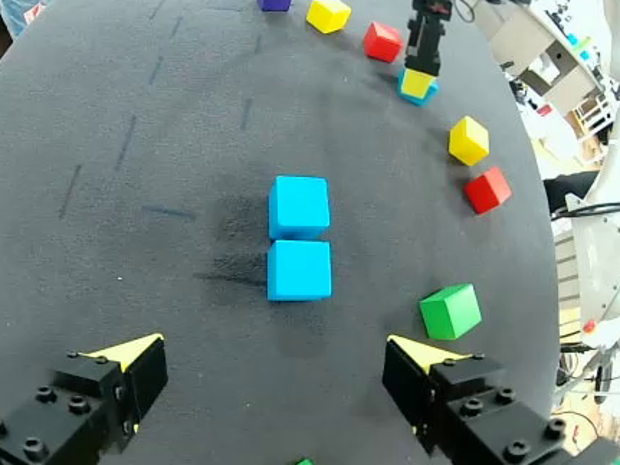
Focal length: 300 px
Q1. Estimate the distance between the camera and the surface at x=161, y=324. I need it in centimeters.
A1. The camera sees the surface at x=161, y=324 at a depth of 15.6 cm.

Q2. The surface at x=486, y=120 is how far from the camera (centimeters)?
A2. The camera is separated from the surface at x=486, y=120 by 31.1 cm.

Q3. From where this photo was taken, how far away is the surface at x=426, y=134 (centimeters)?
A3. The camera depth at the surface at x=426, y=134 is 26.3 cm.

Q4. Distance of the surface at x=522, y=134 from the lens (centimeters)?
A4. Looking through the camera, the surface at x=522, y=134 is about 33.7 cm away.

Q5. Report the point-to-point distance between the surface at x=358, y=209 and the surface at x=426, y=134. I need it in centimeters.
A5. Measured point to point, the surface at x=358, y=209 and the surface at x=426, y=134 are 11.8 cm apart.

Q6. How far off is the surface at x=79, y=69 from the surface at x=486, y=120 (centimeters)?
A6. The Euclidean distance from the surface at x=486, y=120 to the surface at x=79, y=69 measures 44.3 cm.

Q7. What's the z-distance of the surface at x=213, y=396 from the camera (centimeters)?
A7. The image puts the surface at x=213, y=396 at a depth of 15.3 cm.

